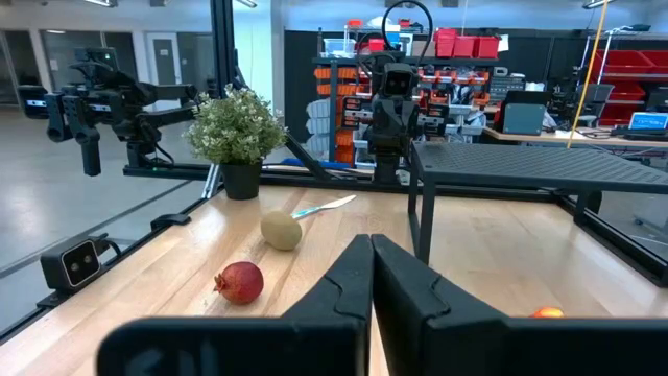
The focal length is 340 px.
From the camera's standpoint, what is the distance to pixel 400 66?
590mm

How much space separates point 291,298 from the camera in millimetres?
391

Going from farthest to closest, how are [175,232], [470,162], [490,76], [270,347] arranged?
[490,76]
[175,232]
[470,162]
[270,347]

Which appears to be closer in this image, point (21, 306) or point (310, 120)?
point (21, 306)

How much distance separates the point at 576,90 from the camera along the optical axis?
11.124 feet

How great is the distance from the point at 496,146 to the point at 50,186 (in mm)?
4100

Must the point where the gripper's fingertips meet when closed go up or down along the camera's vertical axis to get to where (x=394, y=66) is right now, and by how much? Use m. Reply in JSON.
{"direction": "up", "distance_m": 0.237}

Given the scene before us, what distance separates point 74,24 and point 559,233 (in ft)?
17.768

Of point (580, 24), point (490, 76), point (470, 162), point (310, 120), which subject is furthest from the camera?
point (580, 24)

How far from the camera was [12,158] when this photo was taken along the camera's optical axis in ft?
13.353

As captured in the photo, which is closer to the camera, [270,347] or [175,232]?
[270,347]

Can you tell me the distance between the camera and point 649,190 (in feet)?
1.279

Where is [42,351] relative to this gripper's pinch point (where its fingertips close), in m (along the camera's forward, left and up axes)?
(0.195, 0.279, -0.129)

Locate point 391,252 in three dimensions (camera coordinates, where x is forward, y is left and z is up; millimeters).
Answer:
(89, -15, -16)

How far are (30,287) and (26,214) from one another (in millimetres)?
1248

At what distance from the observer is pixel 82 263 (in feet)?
1.293

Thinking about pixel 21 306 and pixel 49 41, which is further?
pixel 49 41

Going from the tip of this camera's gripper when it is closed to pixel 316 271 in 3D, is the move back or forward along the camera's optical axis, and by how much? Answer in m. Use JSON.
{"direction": "forward", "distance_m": 0.339}

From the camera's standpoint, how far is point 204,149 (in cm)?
59.9

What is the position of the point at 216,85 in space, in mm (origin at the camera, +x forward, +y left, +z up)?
(725, 257, 227)

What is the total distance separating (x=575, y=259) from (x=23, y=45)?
19.090 feet

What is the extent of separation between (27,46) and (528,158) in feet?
18.670

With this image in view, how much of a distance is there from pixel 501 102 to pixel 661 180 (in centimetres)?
221.1

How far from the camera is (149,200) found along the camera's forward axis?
2.966 m

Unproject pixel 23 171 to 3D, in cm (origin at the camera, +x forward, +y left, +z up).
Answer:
(367.5, 344.8, 20.1)

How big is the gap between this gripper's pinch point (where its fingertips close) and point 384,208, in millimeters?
569

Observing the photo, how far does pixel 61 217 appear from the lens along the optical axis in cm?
259.5
